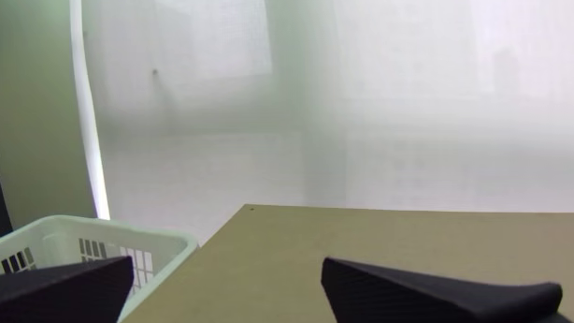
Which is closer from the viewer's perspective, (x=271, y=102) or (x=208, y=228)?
(x=271, y=102)

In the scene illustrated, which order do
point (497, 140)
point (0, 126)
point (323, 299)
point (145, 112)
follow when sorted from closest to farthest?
point (323, 299), point (497, 140), point (145, 112), point (0, 126)

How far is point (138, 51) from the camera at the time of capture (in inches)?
24.60

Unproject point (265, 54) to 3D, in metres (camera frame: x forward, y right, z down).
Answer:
(0.581, -0.036, -0.199)

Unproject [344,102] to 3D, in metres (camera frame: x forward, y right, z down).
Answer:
(0.575, 0.106, -0.106)

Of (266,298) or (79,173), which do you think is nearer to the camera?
(266,298)

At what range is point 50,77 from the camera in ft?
2.21

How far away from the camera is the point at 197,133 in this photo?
25.24 inches

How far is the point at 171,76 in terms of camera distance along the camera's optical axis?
62.3cm

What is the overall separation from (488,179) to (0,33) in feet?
4.52

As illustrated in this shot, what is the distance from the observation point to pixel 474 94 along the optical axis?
1.697 feet

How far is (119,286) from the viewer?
3.24 inches

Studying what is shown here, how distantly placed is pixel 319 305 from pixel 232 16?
0.52 meters

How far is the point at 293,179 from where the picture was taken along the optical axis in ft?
2.05

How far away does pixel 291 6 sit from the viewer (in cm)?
55.1

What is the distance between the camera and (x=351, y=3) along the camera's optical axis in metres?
0.53

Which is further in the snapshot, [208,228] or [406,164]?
[208,228]

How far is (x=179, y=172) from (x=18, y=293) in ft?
2.15

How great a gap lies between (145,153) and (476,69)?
71.1cm

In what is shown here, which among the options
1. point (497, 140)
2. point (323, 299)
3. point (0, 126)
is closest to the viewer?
point (323, 299)

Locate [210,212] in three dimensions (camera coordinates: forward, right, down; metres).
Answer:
(0.679, -0.164, 0.112)

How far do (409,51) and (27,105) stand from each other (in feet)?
3.24

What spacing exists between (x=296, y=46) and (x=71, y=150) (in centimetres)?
62.4
